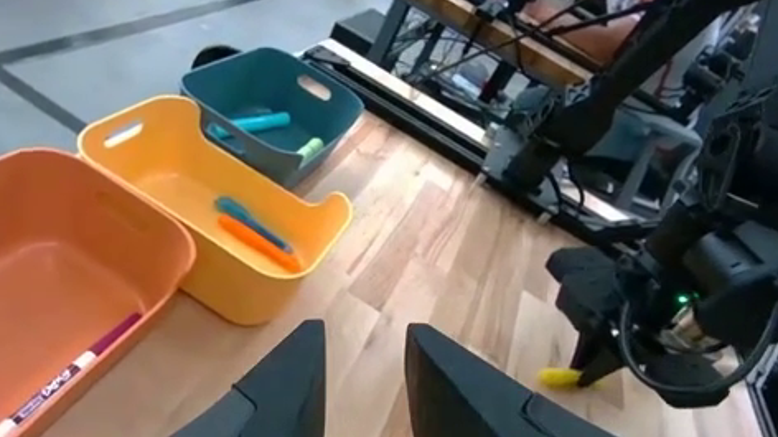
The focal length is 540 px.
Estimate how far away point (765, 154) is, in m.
0.379
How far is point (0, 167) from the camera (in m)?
0.348
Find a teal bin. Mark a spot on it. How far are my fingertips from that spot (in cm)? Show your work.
Where the fingertips would meet: at (376, 351), depth: about 11.0 cm
Teal bin: at (259, 81), depth: about 64.9 cm
Forward = object depth - fingertip depth = 64.9 - 11.0 = 53.9 cm
Right of the fingertips: about -9.2 cm
Down from the fingertips: about -23.3 cm
Total distance = sqrt(forward^2 + right^2 + down^2) = sqrt(53.9^2 + (-9.2)^2 + (-23.3)^2) = 59.4 cm
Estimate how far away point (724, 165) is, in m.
0.389
